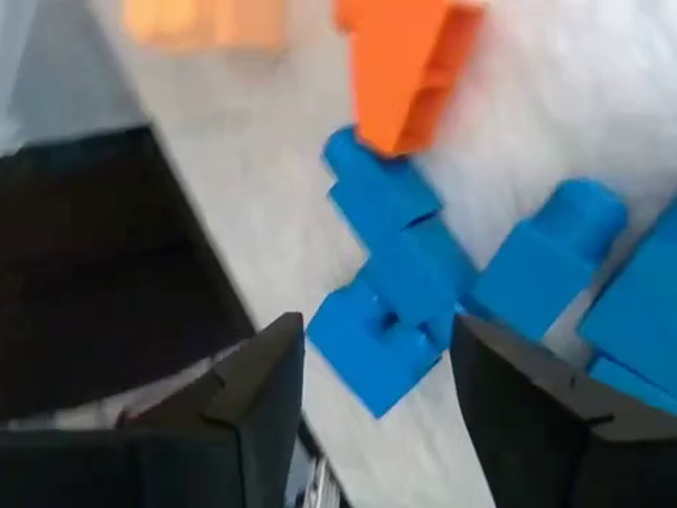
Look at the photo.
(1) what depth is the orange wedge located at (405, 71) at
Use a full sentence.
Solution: The orange wedge located at (405, 71) has a depth from the camera of 17.9 cm.
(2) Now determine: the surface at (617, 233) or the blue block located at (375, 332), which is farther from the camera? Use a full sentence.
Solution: Of the surface at (617, 233) and the blue block located at (375, 332), the one sitting further away is the blue block located at (375, 332).
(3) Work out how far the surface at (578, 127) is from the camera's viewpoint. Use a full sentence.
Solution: Looking through the camera, the surface at (578, 127) is about 17.4 cm away.
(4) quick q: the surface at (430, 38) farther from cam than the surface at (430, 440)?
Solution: No
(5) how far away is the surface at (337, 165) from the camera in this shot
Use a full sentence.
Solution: The camera is separated from the surface at (337, 165) by 21.6 cm.
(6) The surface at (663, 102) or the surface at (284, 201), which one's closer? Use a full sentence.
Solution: Looking at the surface at (284, 201) and the surface at (663, 102), the camera sits closer to the surface at (663, 102).
